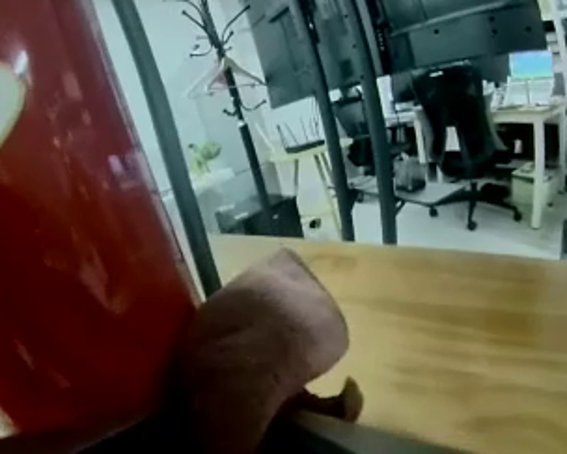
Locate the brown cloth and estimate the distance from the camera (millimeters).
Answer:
(252, 333), 87 millimeters

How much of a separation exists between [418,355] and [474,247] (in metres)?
1.80

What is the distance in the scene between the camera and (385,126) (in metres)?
0.84

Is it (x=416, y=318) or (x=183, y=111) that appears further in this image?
(x=183, y=111)

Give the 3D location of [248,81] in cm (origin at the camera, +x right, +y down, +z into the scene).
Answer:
(-14.8, -73.0, 134.6)

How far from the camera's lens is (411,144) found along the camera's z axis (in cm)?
291.5

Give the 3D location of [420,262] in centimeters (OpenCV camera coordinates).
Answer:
(16.3, 3.9, 32.9)

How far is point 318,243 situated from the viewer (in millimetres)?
438

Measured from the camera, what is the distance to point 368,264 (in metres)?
0.35

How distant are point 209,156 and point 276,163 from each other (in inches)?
30.15

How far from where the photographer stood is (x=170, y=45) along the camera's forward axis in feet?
6.73

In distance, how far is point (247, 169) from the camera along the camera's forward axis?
2.00 metres

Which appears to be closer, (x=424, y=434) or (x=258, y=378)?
(x=258, y=378)

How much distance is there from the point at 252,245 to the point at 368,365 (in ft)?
1.03

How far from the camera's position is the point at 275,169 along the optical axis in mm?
2147

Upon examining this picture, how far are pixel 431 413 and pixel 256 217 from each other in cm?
154.9

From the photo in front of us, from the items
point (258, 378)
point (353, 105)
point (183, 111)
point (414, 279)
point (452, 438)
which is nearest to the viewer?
point (258, 378)

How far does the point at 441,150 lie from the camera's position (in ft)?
6.19
